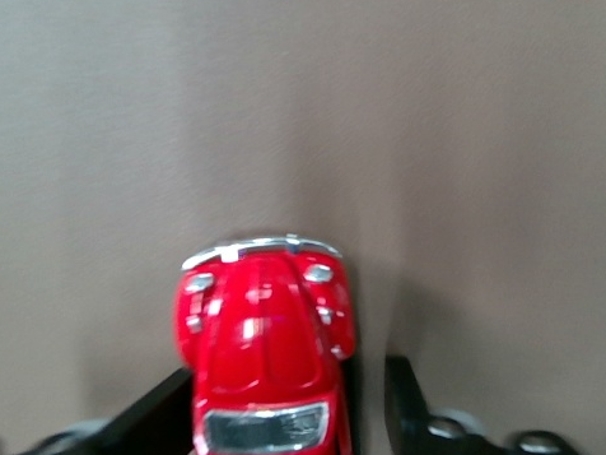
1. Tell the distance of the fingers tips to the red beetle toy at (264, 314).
4.8 centimeters.
